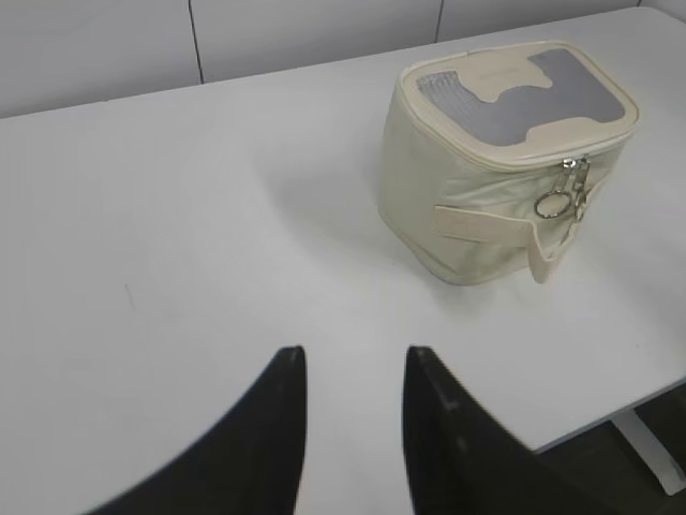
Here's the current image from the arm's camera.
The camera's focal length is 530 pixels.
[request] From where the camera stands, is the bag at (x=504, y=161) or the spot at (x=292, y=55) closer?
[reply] The bag at (x=504, y=161).
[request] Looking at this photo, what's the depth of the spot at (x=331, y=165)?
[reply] 58.0 centimetres.
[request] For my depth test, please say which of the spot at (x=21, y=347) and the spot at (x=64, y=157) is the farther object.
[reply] The spot at (x=64, y=157).
